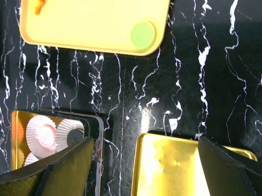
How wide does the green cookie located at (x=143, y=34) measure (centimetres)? Approximately 4.1 cm.
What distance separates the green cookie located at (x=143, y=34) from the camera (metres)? Approximately 0.292 m.
